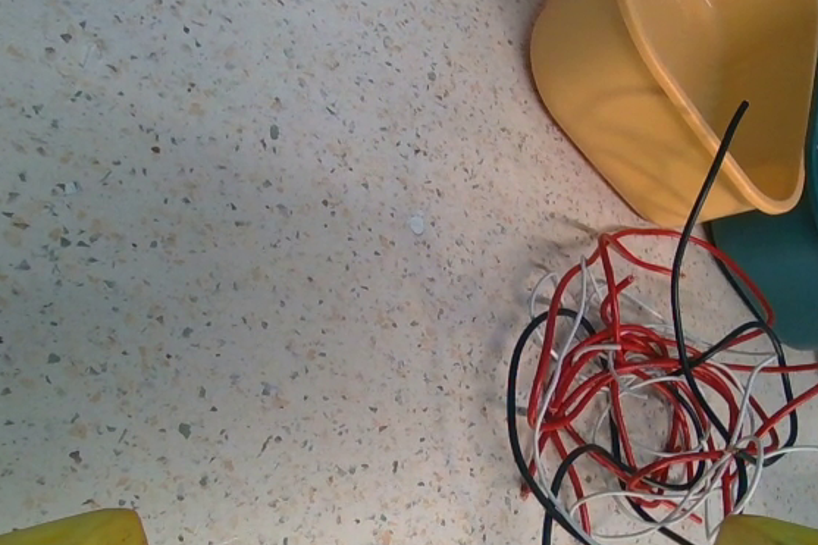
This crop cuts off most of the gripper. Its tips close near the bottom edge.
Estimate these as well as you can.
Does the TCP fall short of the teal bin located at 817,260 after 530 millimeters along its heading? No.
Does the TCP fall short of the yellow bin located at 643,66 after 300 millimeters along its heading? No.
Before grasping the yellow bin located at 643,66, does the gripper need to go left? No.
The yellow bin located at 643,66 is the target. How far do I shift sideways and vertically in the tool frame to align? Right by 87 millimeters, then up by 65 millimeters.
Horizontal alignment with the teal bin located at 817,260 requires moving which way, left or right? right
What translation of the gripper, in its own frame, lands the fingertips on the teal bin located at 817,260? Right by 212 millimeters, then down by 32 millimeters, then forward by 231 millimeters.
